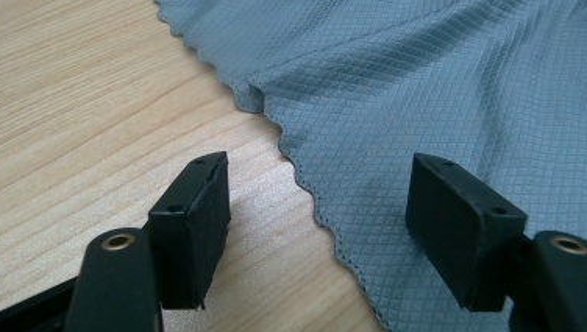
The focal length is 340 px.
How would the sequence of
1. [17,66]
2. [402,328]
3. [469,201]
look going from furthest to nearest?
[17,66] > [402,328] > [469,201]

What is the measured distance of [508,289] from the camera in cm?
6.6

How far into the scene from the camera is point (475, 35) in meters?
0.151

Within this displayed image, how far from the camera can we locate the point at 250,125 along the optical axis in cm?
12.6

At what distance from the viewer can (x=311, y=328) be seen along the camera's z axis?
93mm

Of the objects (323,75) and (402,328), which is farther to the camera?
(323,75)

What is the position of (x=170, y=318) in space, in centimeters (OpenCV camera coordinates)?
(-3.4, 4.2, 9.3)

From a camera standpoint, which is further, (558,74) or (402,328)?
(558,74)

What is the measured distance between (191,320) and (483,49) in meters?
0.156

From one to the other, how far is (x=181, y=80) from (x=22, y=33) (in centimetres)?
8.2

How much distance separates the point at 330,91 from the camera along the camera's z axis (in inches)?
5.22

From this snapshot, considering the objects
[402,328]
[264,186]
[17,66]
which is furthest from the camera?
[17,66]

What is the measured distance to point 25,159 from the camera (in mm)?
116

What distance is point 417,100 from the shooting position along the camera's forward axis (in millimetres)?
134

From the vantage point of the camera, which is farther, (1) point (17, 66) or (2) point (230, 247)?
(1) point (17, 66)

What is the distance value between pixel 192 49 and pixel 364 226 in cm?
10.4

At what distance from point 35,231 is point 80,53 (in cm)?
8.0

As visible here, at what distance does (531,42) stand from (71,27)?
209mm

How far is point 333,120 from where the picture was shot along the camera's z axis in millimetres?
128

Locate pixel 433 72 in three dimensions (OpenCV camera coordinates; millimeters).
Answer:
(58, -39, 141)

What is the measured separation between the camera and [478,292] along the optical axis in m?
0.068

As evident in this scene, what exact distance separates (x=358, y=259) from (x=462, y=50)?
0.106 m

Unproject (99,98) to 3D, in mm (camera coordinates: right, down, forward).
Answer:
(-77, -26, 131)
